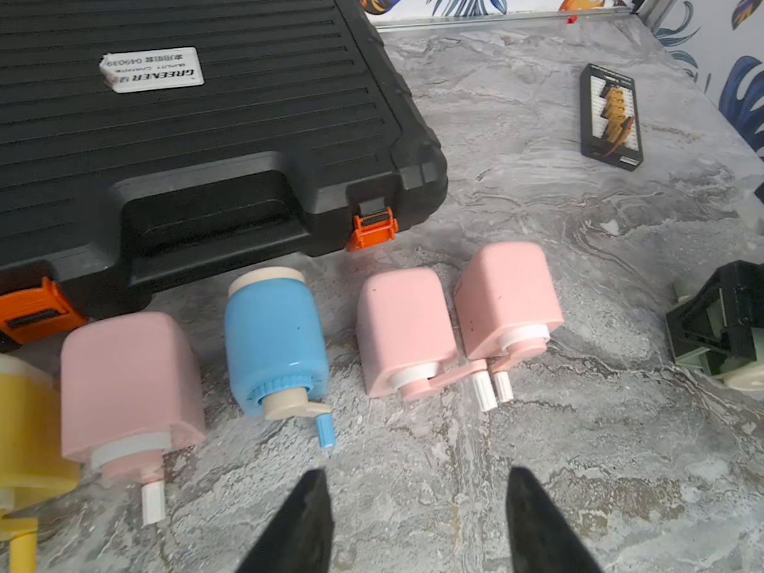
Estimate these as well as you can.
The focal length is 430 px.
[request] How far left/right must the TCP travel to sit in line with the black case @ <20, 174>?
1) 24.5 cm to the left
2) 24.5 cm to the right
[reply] 1)
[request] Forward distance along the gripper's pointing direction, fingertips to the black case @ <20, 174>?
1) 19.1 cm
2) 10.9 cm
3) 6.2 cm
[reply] 1)
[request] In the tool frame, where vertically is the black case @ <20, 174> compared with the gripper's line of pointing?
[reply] 1.0 cm up.
